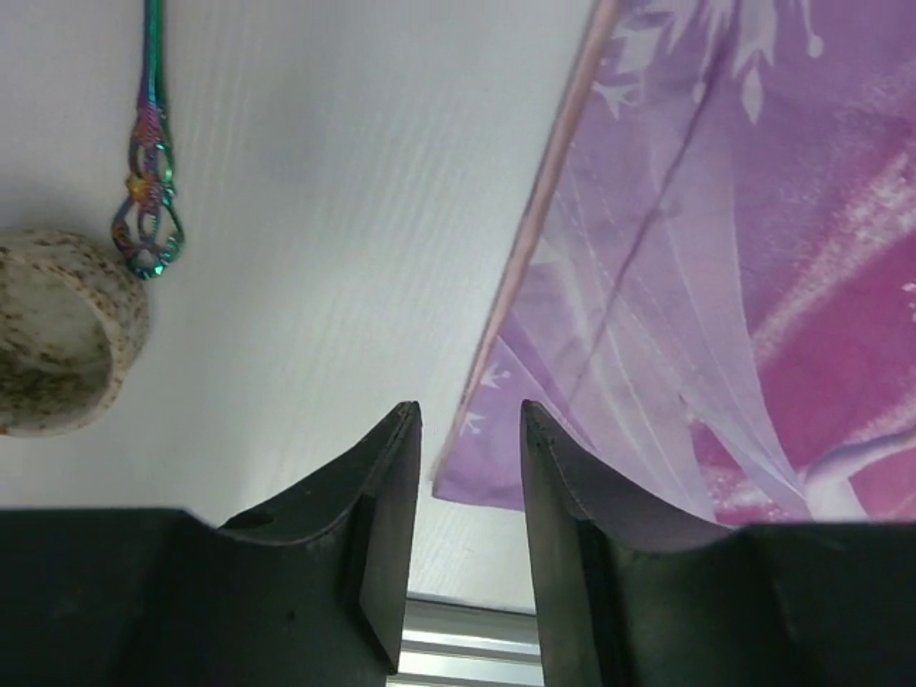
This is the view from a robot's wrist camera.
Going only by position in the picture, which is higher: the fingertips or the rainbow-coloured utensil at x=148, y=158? In the picture, the rainbow-coloured utensil at x=148, y=158 appears higher than the fingertips.
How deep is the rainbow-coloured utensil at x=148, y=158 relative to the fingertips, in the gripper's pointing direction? 95 millimeters ahead.
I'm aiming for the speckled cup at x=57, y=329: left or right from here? Left.
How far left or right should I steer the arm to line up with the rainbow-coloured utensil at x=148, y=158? About 115 millimeters to the left.
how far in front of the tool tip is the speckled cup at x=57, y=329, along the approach Around 59 millimeters forward.
